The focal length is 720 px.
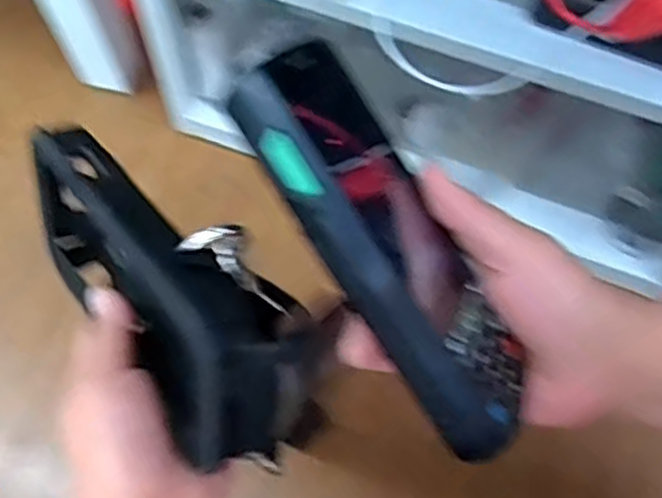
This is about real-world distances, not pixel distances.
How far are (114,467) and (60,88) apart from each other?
0.621 m

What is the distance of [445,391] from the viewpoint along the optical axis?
24.6 cm

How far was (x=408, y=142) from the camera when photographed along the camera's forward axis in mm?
747

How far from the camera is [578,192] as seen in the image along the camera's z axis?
2.382 ft

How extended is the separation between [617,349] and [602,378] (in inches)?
0.54

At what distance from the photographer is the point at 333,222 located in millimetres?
235

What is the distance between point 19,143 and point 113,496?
604 millimetres

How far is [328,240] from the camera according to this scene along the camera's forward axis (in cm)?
24.0

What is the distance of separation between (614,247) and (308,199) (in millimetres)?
566

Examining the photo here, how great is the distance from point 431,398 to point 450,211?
0.251 feet

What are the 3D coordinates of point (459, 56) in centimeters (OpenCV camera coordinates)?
(9.3, -13.8, 51.6)

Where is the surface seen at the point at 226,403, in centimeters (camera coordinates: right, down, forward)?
(-4.0, 5.8, 27.4)

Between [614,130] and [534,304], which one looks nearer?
[534,304]

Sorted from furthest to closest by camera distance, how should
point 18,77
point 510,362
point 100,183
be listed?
point 18,77 → point 100,183 → point 510,362

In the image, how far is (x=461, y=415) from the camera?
24.8 centimetres

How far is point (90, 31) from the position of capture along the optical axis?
28.08 inches

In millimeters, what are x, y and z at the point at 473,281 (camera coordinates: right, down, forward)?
(57, 13, 293)

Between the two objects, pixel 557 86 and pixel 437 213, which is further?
pixel 557 86

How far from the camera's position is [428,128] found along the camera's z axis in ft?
2.435

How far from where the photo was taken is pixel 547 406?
11.91 inches

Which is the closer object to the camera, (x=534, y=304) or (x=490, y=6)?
(x=534, y=304)

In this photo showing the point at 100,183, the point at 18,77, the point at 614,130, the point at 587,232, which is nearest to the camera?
the point at 100,183

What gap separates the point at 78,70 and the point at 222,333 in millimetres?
620
